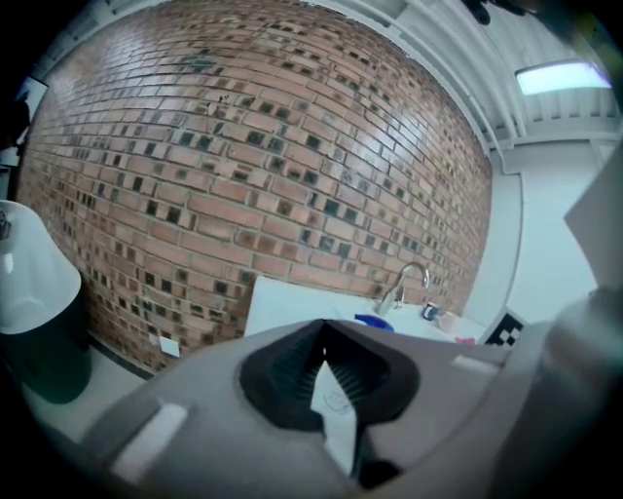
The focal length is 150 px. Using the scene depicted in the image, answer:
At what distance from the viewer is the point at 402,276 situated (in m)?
0.516

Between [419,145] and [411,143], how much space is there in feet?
0.198

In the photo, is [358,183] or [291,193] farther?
[358,183]

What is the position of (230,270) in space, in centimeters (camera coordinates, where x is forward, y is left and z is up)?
(41.5, 26.9, -6.9)

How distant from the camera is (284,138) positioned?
38.6cm

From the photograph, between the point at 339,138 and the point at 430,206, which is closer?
the point at 339,138

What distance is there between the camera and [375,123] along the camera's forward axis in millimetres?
452

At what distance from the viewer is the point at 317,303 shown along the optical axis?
1.530 feet

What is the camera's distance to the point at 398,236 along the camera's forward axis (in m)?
0.574

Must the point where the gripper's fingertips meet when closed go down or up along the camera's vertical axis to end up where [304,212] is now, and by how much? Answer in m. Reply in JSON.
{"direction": "up", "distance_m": 0.164}

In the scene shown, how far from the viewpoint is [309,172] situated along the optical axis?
1.401 ft

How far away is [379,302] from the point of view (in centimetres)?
59.0

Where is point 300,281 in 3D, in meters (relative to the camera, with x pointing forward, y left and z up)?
(0.487, 0.055, -0.111)

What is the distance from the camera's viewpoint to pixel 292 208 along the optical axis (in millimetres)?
435

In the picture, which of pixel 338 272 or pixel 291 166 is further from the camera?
pixel 338 272

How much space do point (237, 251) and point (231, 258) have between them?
0.029 m

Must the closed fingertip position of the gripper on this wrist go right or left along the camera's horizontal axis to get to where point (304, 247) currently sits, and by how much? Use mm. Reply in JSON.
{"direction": "left", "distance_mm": 48}

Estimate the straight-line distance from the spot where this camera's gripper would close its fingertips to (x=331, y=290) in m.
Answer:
0.434

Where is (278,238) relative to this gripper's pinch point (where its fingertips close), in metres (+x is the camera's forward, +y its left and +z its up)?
(0.331, 0.124, 0.084)

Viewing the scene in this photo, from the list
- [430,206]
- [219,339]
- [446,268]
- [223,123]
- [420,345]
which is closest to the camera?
[420,345]

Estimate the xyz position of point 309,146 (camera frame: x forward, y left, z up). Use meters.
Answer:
(0.411, 0.024, 0.323)

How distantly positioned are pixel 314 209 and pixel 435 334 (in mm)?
779

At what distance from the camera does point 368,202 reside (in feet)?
1.653

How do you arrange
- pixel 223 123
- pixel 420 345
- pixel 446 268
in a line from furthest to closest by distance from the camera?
pixel 446 268, pixel 223 123, pixel 420 345

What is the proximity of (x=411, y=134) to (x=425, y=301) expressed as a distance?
91.1 cm

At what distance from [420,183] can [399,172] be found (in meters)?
0.141

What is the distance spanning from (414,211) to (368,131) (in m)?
0.388
